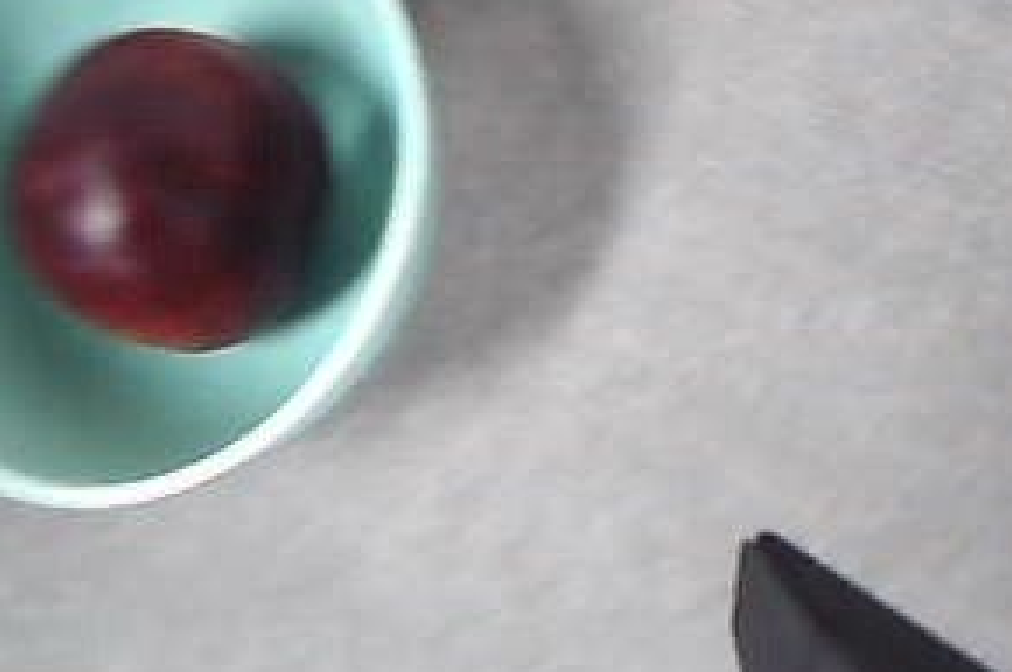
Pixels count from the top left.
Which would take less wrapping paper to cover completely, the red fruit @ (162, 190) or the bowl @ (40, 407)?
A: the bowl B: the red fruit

B: the red fruit

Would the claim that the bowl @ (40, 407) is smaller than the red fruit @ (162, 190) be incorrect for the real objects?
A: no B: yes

B: yes

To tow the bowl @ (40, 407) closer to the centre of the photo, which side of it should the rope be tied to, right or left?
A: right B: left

A: right

